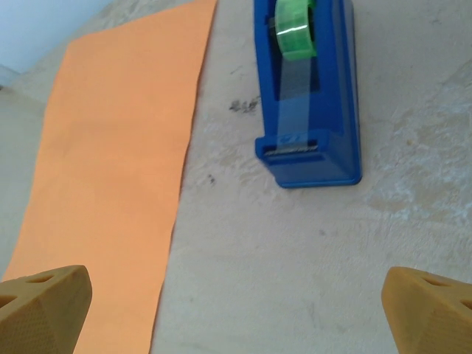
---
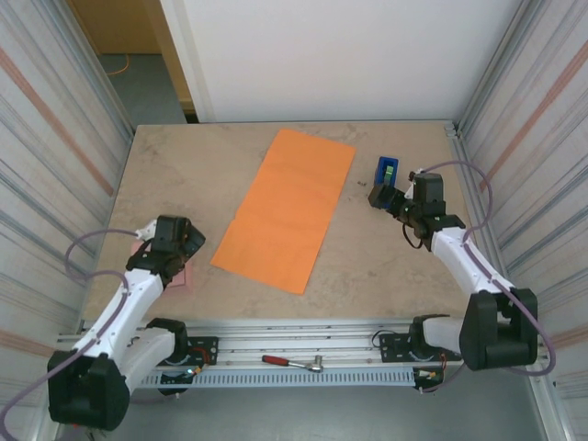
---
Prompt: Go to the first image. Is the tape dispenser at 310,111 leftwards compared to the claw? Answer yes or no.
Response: no

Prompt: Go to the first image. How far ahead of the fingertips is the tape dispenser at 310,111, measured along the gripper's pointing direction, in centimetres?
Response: 11.1 cm

